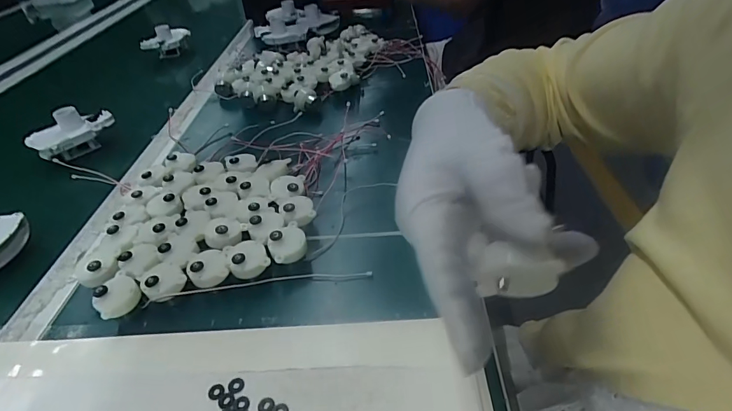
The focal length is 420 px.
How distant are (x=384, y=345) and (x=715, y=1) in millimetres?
291

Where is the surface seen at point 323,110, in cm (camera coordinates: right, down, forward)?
(-6.0, -13.2, 58.0)

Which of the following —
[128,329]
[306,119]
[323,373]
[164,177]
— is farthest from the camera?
[306,119]

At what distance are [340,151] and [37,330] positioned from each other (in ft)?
1.103

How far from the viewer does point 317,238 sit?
1.287ft

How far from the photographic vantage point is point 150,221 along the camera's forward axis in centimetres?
39.2

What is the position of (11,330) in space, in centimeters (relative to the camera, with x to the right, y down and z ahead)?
(-28.9, 10.2, 34.1)

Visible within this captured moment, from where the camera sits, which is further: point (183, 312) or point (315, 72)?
point (315, 72)

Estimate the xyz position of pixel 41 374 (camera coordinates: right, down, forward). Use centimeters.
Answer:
(-23.8, 12.4, 30.7)

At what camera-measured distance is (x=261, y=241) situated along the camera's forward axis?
0.362m

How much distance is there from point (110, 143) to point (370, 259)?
436 millimetres

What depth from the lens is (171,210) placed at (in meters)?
0.404

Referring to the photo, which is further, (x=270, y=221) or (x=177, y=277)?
(x=270, y=221)

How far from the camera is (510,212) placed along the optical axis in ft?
0.569

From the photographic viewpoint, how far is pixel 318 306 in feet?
1.098

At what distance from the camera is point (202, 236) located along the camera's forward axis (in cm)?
37.4

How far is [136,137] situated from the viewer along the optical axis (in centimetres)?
91.5

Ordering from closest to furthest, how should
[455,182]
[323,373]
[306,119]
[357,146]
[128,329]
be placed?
1. [455,182]
2. [323,373]
3. [128,329]
4. [357,146]
5. [306,119]

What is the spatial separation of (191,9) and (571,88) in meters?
2.120

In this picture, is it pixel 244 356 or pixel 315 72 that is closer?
pixel 244 356

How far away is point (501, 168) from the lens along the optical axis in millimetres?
181

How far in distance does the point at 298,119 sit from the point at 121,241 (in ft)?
0.907

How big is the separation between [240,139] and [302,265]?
245 mm
